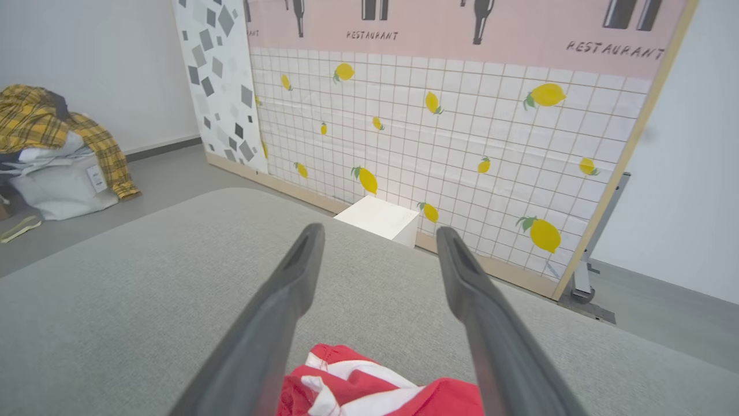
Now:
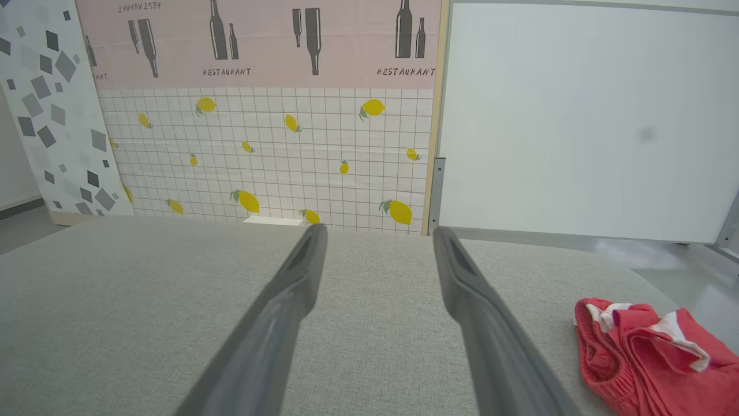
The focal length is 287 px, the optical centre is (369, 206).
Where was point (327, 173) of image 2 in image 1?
[461, 168]
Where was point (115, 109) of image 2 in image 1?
[262, 68]
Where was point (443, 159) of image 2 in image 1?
[627, 176]
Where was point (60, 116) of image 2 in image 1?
[218, 69]
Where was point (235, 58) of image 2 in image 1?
[384, 18]
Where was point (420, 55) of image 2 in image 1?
[645, 27]
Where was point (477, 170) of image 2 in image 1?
[677, 201]
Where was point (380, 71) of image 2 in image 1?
[572, 46]
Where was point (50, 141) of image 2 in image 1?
[210, 91]
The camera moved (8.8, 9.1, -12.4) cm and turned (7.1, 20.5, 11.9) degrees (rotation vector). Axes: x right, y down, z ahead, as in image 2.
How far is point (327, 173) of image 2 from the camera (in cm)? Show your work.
In image 1: (461, 168)
Lens distortion: small
Corrected for the turn = (461, 168) rotated by (-7.1, -20.5, -11.9) degrees = (350, 198)
Parallax in y = 198 − 173 = 25 px
Pixels from centre = 198 − 206 = -8 px
Depth = (focal length × move down − pixels from centre × move ahead) ÷ parallax = (287 × 9.1 − (-8) × (-12.4)) ÷ 25 = (2611.7 − 99.2) ÷ 25 = 2512.5 ÷ 25 = 100.5 cm
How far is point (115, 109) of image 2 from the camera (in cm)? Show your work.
In image 1: (262, 68)
Lens distortion: too large to triangulate
Depth ≈ 105.7 cm
